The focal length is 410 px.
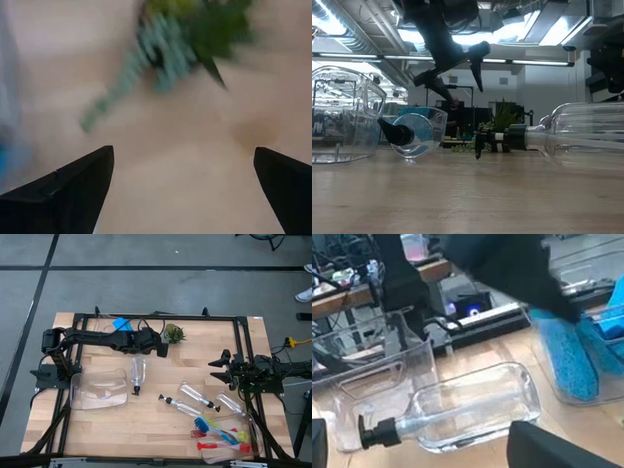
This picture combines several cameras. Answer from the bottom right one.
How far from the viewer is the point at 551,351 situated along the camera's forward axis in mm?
500

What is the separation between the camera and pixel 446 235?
11.39 inches

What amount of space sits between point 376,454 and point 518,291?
288mm

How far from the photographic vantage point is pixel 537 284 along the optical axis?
1.021 feet

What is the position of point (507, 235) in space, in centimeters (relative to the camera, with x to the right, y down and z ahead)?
(2.4, -7.8, 29.6)

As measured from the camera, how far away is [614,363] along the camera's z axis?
491mm

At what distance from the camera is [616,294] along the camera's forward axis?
58.3 centimetres

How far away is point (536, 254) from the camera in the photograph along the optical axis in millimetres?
306

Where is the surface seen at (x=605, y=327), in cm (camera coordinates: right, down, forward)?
(15.6, -2.7, 52.6)

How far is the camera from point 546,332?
0.495 metres

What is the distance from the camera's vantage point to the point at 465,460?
1.429 ft

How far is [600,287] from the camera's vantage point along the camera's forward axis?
84.6 centimetres

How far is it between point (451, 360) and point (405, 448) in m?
0.288

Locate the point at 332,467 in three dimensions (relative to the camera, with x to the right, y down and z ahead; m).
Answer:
(-0.168, 0.145, 0.479)

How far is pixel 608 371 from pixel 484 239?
27.3cm
